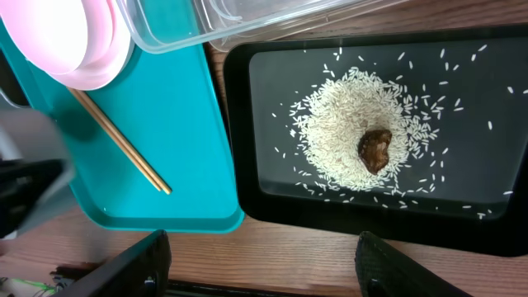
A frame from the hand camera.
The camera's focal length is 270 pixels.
The chopsticks at <124, 144>: how far in front of the fingers, along the direction the hand points? Reply in plain English.
For the fingertips to be even with the chopsticks at <124, 144>, the arm must advance 265 millimeters.
lateral delta fingertips to the chopsticks at <124, 144>
Reply in plain English.
Measured sideways from the fingers, the position of the chopsticks at <124, 144> is 193 millimeters left.
